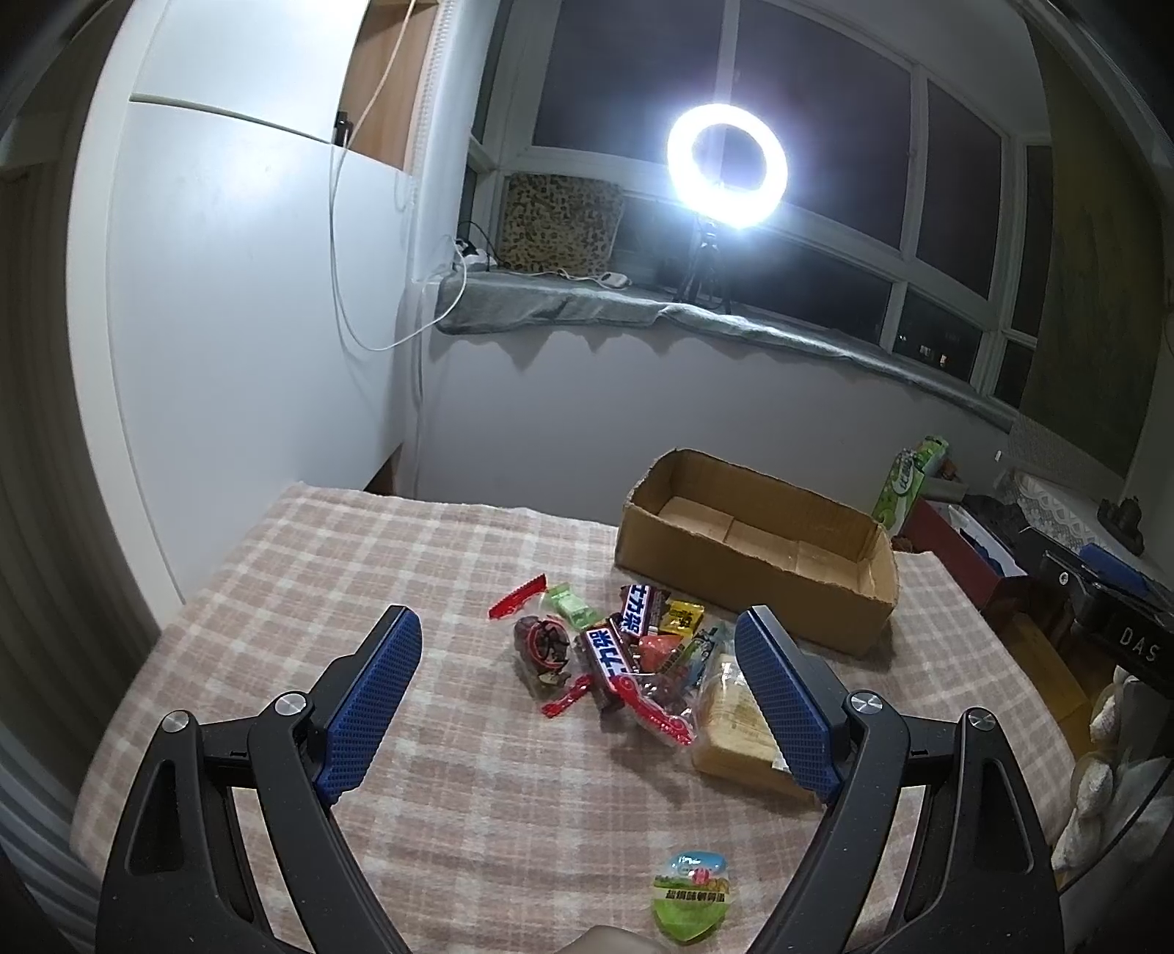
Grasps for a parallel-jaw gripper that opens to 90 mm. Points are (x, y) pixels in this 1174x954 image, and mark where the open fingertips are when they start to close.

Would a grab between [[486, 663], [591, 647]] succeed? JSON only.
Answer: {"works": true}

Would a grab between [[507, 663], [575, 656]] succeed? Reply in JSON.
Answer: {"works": true}

